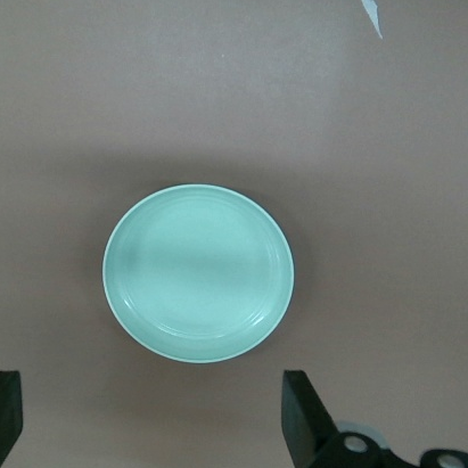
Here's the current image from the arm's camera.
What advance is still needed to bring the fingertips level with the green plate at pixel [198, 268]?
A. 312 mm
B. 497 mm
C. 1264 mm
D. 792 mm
A. 312 mm
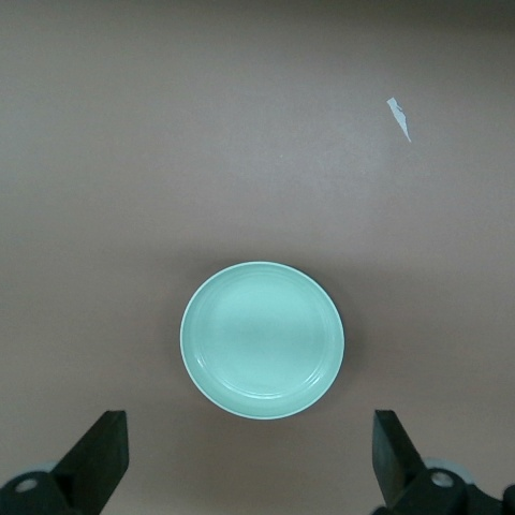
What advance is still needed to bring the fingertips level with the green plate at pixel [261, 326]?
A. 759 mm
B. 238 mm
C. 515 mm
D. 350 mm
D. 350 mm
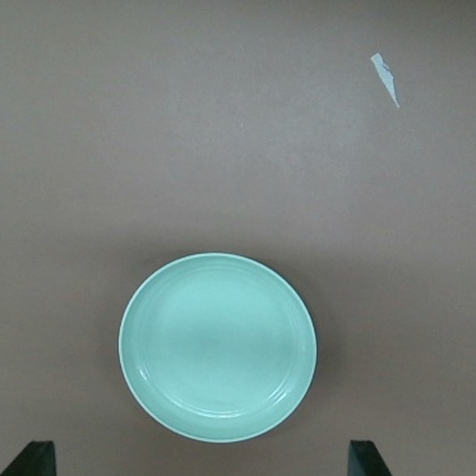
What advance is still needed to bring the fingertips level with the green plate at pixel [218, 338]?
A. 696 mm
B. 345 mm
B. 345 mm
